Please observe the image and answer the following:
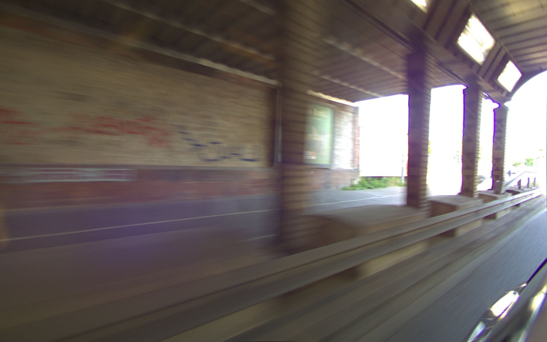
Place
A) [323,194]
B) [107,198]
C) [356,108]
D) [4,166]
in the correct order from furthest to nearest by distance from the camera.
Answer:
[356,108], [323,194], [107,198], [4,166]

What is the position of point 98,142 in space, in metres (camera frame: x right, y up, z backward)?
(-4.45, 0.64, -7.32)

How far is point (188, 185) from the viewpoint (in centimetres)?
876

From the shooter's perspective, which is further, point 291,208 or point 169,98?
point 169,98

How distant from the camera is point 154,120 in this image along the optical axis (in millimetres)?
8208

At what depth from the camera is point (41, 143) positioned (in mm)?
6563

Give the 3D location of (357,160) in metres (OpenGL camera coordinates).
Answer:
(4.60, 0.36, -14.91)

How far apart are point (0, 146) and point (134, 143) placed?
272cm

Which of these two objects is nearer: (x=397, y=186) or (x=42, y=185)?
(x=42, y=185)

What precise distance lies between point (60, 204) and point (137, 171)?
1845 mm

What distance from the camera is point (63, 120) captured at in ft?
22.4

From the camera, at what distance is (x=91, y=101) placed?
7.17 metres

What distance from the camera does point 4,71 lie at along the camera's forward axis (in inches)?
241

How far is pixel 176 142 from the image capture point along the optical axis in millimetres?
8637

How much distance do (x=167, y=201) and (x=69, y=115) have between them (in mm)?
3187

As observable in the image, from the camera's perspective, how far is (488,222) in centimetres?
702

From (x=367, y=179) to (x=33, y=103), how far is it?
14446 millimetres

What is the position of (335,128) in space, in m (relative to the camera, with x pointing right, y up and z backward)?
(3.08, 1.78, -13.34)

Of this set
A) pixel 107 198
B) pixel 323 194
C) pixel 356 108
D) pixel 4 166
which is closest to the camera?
pixel 4 166

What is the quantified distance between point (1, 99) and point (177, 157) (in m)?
4.07

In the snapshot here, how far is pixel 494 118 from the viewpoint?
9.98 meters

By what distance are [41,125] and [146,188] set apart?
2754 millimetres

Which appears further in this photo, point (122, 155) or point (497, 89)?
point (497, 89)
